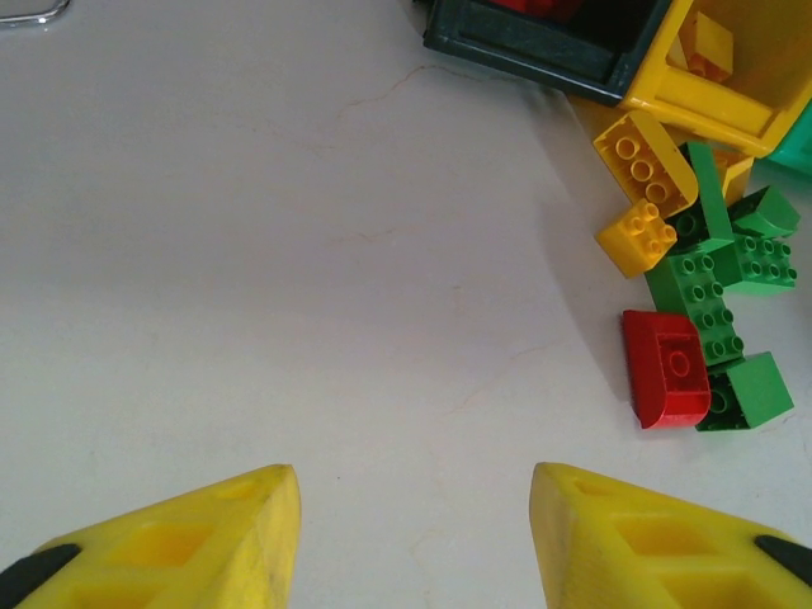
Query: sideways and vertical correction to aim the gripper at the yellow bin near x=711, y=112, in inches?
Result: Right: 7.1 inches / up: 1.9 inches.
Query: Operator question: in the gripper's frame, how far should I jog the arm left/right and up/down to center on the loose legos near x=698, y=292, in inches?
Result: Right: 6.3 inches / down: 1.6 inches.
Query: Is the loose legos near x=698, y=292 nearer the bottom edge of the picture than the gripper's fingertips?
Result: No.
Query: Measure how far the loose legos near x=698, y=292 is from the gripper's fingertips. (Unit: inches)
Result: Approx. 9.7 inches.
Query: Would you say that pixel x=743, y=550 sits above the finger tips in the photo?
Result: No.
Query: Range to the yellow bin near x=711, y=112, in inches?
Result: Approx. 11.7 inches.
